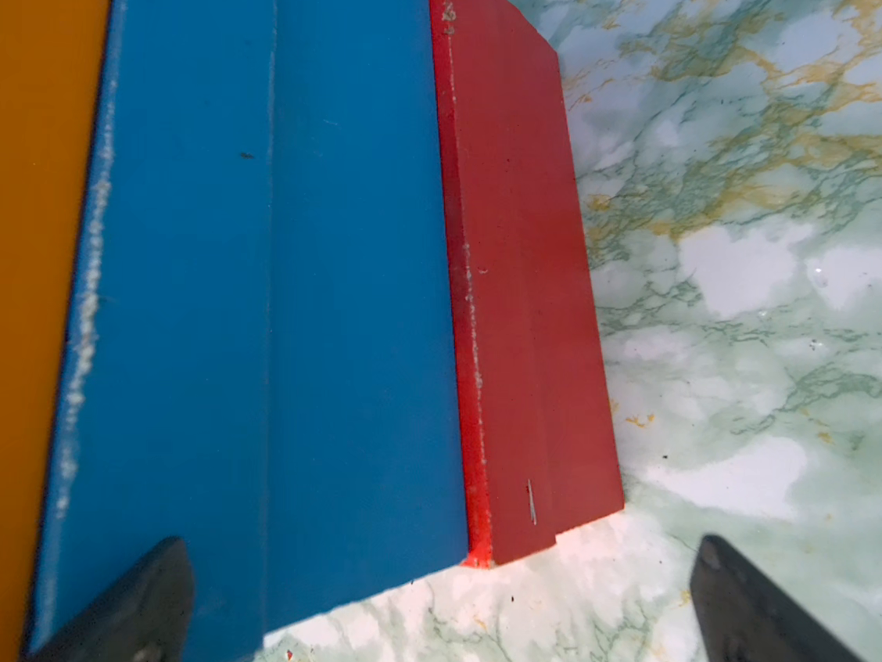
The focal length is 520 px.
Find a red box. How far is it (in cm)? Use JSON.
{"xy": [515, 255], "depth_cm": 21.9}
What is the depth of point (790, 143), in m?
0.232
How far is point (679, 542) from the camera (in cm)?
23.1
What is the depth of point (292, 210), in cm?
14.4
